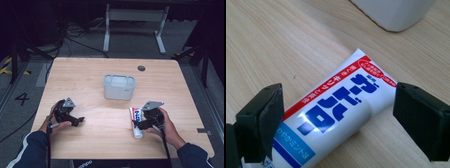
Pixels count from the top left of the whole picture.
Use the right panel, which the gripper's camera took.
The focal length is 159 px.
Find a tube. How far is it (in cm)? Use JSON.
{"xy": [335, 110], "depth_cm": 10.9}
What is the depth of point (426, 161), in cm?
12.6
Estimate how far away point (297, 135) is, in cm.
9.7
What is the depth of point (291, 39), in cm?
16.9
